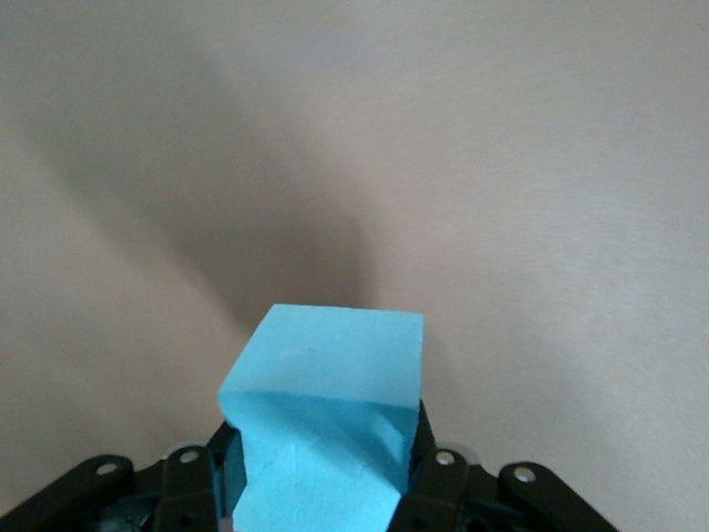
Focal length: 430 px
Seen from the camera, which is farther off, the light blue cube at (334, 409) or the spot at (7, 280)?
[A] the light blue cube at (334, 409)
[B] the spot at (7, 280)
[B]
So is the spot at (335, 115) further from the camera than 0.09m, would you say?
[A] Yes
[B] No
[A]
